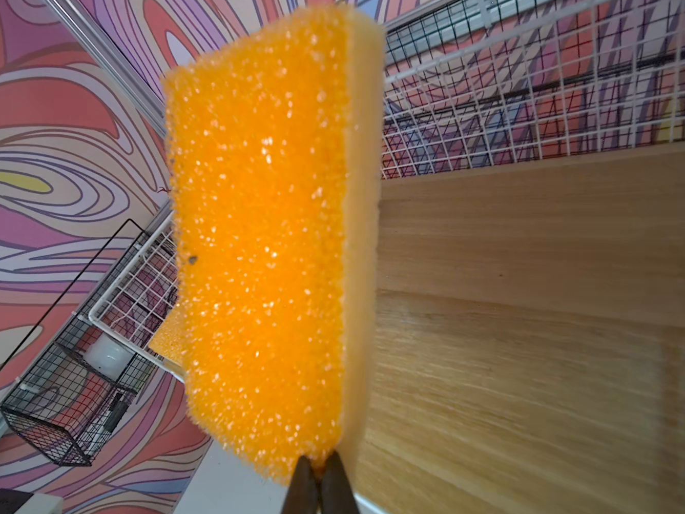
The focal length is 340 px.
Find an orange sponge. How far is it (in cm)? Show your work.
Location: (273, 107)
Opposite edges: (254, 464), (279, 21)
Apparent size = sqrt((279 - 254)^2 + (464 - 21)^2) = 444 px
Physical size: about 10.6 cm
Distance from the camera = focal length * physical size / apparent size = 340 * 10.6 / 444 = 8.1 cm
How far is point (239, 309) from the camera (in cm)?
9.5
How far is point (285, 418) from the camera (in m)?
0.090
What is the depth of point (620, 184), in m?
0.163
